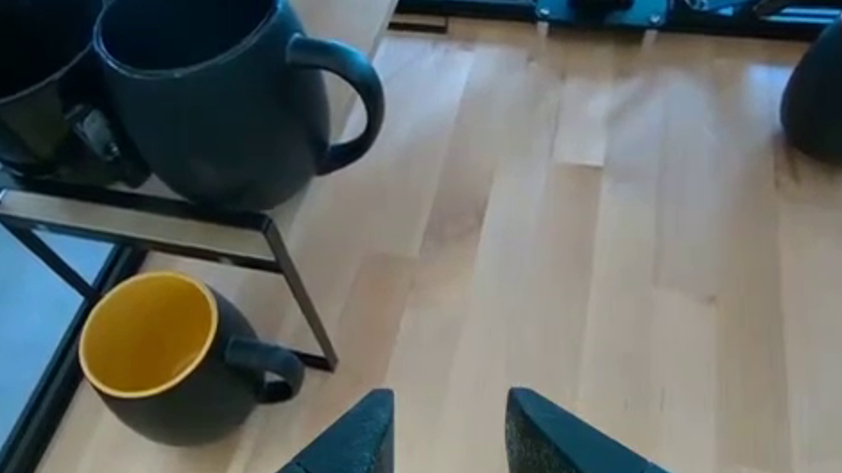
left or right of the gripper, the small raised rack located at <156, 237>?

Left

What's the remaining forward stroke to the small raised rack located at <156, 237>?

8.8in

